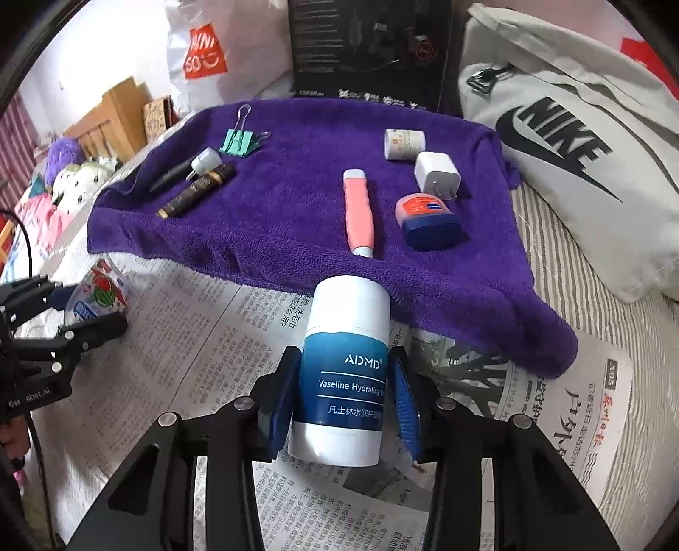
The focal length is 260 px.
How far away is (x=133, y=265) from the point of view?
160mm

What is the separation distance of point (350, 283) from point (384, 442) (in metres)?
0.074

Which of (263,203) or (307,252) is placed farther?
(263,203)

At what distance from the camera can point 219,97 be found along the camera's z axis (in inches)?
10.76

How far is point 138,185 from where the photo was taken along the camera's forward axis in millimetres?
179

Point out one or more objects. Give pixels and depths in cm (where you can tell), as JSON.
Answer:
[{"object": "newspaper", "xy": [238, 322], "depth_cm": 13.5}, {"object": "purple towel", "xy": [297, 221], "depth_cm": 16.7}, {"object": "candy bottle", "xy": [100, 293]}]

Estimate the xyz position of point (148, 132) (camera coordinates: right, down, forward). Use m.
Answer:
(-0.629, -0.497, 0.541)

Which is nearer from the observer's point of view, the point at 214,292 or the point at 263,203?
the point at 214,292

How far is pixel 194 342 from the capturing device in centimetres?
12.9

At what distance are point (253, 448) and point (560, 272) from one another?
222mm

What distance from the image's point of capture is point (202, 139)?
9.51 inches

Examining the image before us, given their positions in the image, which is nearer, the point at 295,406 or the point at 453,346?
the point at 295,406

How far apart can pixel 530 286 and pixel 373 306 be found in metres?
0.071

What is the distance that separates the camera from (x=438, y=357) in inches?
4.84

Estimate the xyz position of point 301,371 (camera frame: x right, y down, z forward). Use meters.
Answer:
(-0.017, 0.032, 0.096)

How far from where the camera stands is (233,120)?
0.247 metres

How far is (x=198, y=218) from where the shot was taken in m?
0.174

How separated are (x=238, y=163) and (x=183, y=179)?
0.062 m
